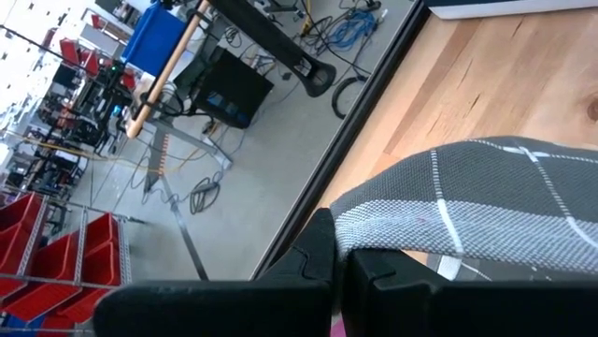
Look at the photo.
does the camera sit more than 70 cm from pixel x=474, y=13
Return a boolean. False
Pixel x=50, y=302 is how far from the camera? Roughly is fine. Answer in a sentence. The depth of pixel x=50, y=302 is 247 cm.
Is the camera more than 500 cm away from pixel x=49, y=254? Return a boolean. False
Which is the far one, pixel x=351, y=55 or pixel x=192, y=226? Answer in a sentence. From the camera's viewpoint, the farther of pixel x=351, y=55 and pixel x=192, y=226 is pixel x=192, y=226.
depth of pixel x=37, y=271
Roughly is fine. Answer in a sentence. The estimated depth of pixel x=37, y=271 from the camera is 249 cm.
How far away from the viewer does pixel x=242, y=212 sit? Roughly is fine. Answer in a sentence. Pixel x=242, y=212 lies at roughly 231 cm from the camera.
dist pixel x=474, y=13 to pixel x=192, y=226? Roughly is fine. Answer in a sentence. distance from pixel x=474, y=13 to pixel x=192, y=226 is roughly 280 cm
